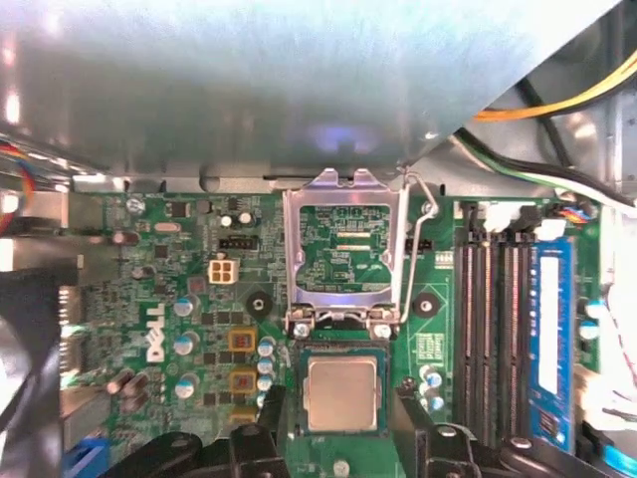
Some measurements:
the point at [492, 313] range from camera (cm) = 17.2
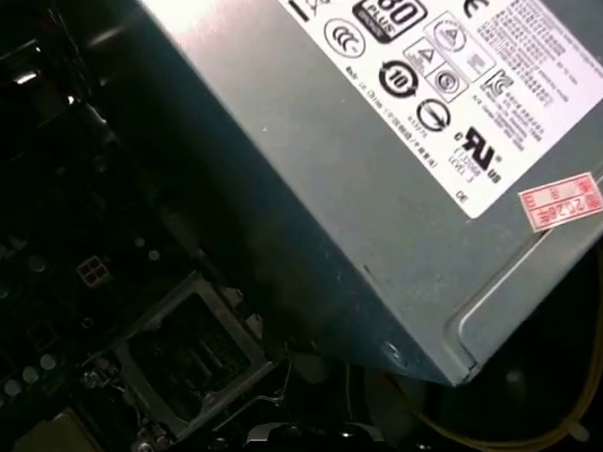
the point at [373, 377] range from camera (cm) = 19.7
